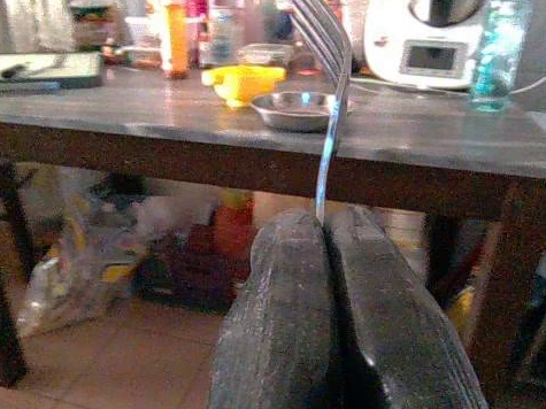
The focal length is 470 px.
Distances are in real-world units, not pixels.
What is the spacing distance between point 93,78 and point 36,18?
51.9cm

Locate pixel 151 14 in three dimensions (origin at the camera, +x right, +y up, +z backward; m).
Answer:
(-0.304, 0.474, -1.139)

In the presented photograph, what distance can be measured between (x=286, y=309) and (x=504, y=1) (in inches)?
32.41

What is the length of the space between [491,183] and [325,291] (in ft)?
1.862

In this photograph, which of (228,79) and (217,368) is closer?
(217,368)

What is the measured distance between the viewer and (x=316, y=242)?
7.9cm

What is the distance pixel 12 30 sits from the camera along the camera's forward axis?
1.263 m

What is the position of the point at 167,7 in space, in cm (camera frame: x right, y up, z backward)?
(-20.8, 38.9, -90.1)

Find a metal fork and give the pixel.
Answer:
(321, 58)

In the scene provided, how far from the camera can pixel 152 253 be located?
4.311 ft

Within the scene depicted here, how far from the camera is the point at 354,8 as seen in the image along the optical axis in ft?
3.490

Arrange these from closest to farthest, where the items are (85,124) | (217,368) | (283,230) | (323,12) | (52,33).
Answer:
1. (217,368)
2. (283,230)
3. (323,12)
4. (85,124)
5. (52,33)

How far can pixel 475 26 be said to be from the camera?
2.953ft

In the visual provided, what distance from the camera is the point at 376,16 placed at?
955 millimetres

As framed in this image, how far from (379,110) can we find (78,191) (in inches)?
33.20

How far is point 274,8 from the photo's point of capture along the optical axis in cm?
113.1

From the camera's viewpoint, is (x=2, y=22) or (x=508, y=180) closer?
(x=508, y=180)

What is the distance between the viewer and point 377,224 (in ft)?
0.291
